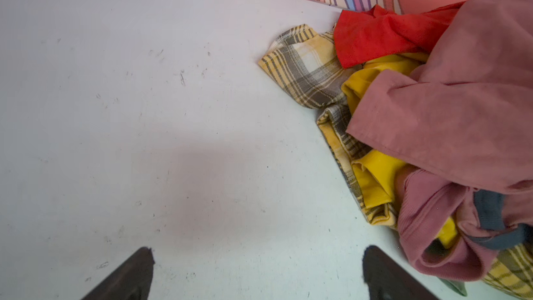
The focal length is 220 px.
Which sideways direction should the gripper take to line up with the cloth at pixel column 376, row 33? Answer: Right
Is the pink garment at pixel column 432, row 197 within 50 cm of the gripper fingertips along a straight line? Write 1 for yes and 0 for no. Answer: 1
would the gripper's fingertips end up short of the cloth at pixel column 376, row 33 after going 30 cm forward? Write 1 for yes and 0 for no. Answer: 0
